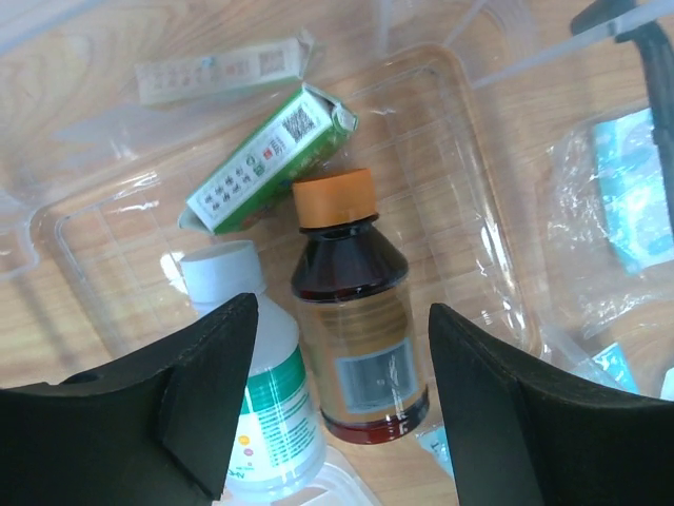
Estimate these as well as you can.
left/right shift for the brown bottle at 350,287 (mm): right 3
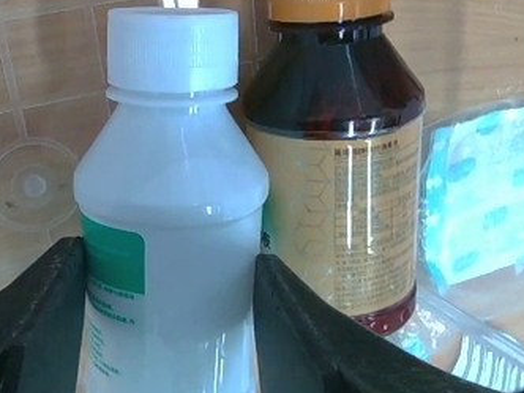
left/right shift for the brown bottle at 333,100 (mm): right 37
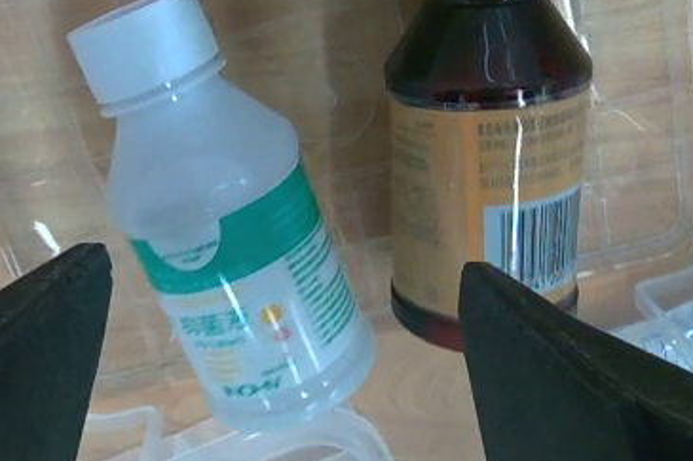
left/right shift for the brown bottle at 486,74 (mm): right 41
